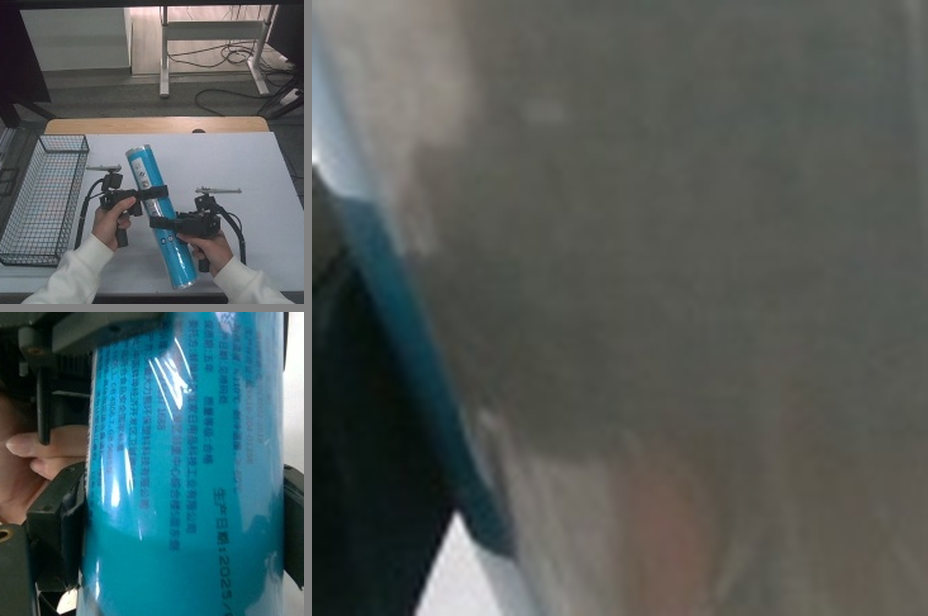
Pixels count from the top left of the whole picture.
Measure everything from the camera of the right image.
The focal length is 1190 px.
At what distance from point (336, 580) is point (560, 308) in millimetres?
33

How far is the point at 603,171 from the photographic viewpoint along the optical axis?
2.42 inches

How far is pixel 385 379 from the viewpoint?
90mm

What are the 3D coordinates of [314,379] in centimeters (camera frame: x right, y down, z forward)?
(-2.0, 0.5, 8.3)

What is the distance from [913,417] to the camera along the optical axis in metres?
0.062

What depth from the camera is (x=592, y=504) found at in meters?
0.075

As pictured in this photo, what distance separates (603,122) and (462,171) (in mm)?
10

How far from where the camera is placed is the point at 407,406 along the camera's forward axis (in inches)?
3.64

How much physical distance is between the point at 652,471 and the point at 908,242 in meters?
0.022

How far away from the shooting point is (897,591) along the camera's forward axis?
6.8 centimetres

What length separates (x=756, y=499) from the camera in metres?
0.068

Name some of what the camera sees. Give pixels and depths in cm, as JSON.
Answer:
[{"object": "blue tube", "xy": [897, 302], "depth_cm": 5.9}]

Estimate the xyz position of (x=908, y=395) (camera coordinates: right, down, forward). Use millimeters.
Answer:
(15, 5, 62)

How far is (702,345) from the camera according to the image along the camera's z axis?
0.064 meters
